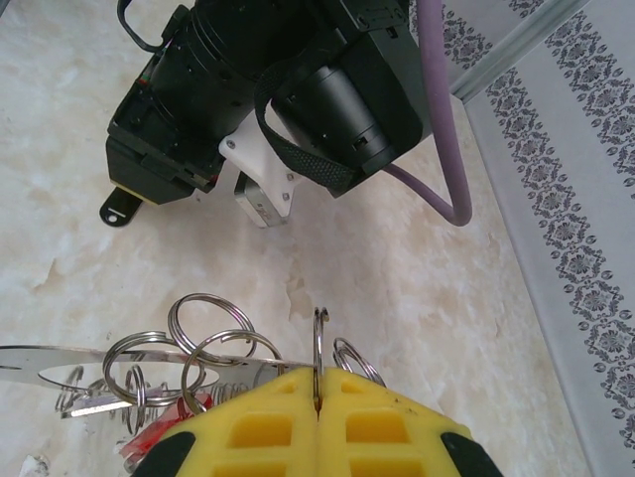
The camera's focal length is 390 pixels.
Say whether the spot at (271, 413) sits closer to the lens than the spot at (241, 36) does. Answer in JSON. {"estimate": true}
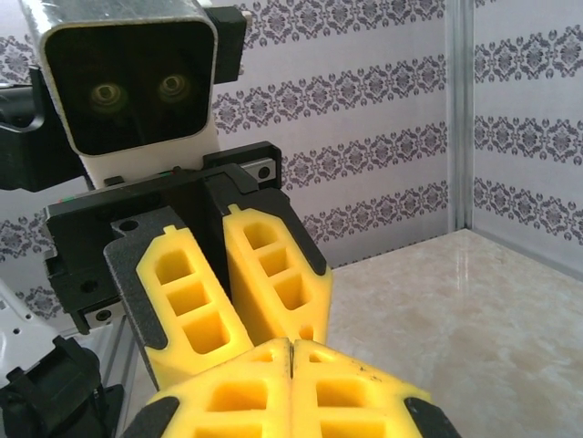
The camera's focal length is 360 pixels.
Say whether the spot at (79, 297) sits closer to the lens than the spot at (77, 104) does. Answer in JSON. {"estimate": false}
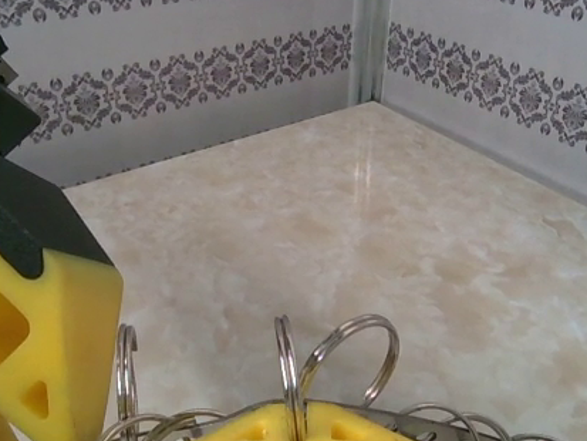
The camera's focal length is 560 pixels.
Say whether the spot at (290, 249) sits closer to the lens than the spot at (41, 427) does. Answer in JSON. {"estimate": false}
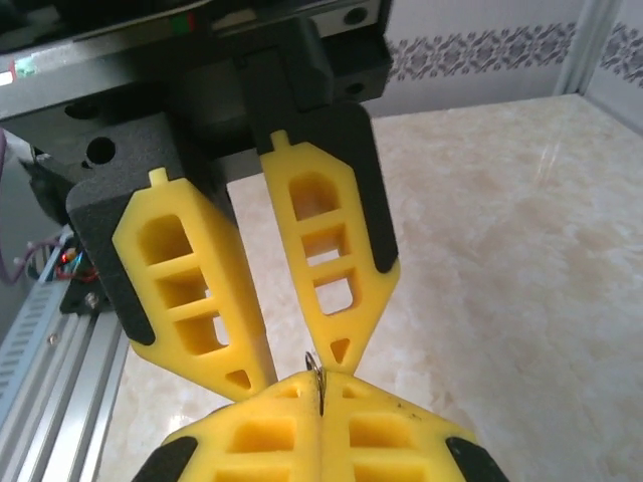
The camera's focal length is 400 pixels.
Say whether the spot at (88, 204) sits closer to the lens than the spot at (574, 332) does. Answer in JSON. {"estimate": true}
